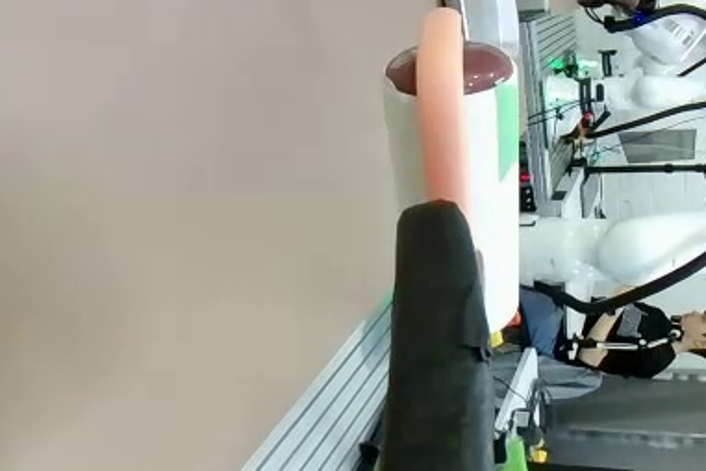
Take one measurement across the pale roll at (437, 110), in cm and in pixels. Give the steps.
Real size ≈ 1.3 cm
Edges: (418, 111), (464, 109)
Apparent size = √((464 - 418)² + (111 - 109)²) = 46 px
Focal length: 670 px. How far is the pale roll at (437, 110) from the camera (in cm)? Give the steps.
Distance = focal length × real size / apparent size = 670 × 1.3 / 46 = 18.9 cm
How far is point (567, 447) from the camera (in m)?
3.989
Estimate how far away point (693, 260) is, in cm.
98.0
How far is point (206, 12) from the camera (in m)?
0.368
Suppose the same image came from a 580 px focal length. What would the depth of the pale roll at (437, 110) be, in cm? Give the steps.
Distance = focal length × real size / apparent size = 580 × 1.3 / 46 = 16.4 cm
